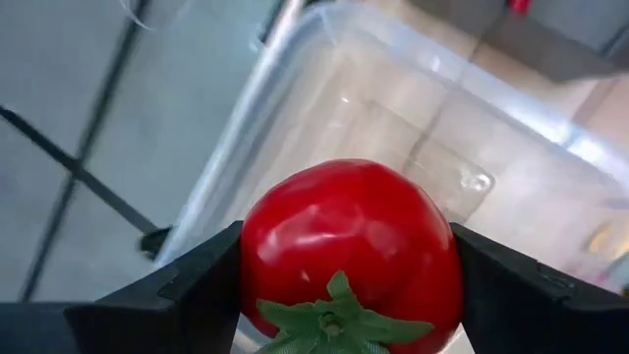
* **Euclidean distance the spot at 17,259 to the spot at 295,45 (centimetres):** 223.1
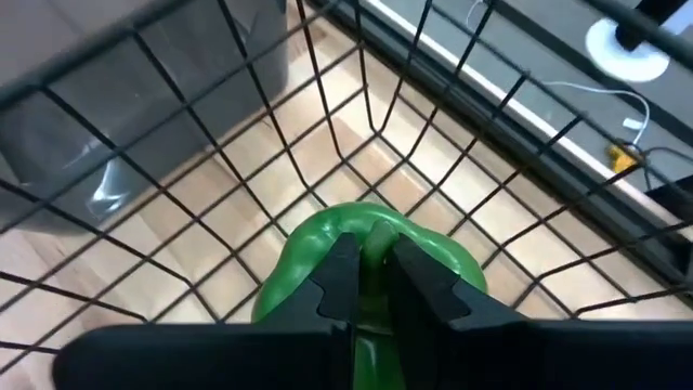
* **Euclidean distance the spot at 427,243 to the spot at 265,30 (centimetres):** 13.5
